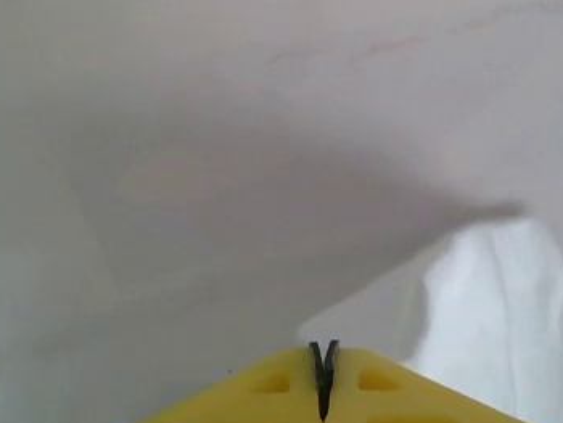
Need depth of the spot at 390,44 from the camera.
25.0 cm

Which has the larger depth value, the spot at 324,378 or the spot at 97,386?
the spot at 97,386

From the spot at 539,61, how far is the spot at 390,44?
6.7 cm

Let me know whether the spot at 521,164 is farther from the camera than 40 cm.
no

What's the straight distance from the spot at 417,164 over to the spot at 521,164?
4.4 cm

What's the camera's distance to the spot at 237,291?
21.2 cm

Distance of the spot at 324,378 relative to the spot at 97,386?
13.3 cm

